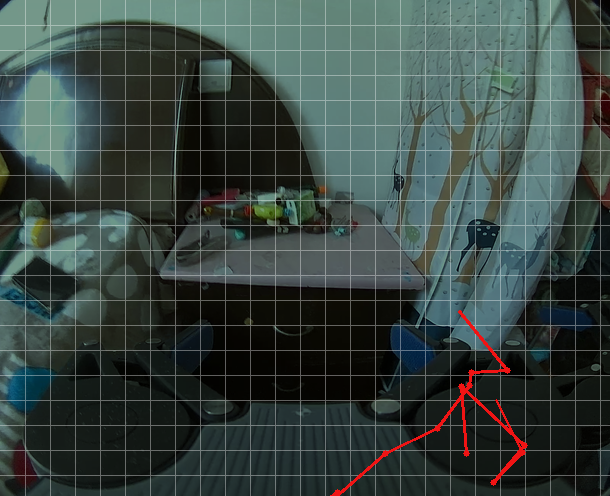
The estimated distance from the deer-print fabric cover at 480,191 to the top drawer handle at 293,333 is 43.0 cm.
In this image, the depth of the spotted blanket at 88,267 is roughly 37.9 cm.
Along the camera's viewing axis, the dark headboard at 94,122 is 50.1 cm out.
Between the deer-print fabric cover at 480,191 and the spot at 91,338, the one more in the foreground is the spot at 91,338.
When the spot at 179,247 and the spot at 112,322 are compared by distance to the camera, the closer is the spot at 112,322.
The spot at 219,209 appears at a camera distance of 56.8 cm.
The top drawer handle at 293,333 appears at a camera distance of 53.7 cm.
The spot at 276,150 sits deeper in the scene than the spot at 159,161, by 16.9 cm.
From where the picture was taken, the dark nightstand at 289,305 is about 49.9 cm away.
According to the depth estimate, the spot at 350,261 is 53.4 cm from the camera.
